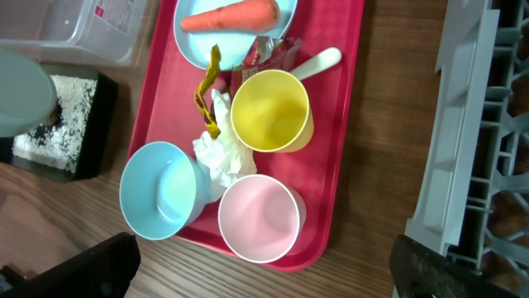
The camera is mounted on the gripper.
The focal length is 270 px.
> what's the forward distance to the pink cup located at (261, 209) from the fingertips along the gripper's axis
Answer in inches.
7.0 in forward.
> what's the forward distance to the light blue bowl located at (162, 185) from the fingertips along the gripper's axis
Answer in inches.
9.8 in forward.
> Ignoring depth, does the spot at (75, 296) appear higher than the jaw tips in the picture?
No.
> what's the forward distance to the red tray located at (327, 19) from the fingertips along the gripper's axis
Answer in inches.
11.4 in forward.
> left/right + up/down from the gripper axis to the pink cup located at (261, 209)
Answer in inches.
To center the pink cup located at (261, 209) on the tool axis, the gripper moves 0.1 in to the left and 4.7 in down.
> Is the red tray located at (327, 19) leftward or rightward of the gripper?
Hmm, right.
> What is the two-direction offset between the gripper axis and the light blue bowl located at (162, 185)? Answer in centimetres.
It's 14.2 cm to the left and 13.4 cm down.
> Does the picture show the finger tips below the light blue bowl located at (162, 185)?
Yes.
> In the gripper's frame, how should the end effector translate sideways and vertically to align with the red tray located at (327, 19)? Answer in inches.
To center the red tray located at (327, 19) on the tool axis, the gripper moves 3.1 in to the right and 3.1 in up.
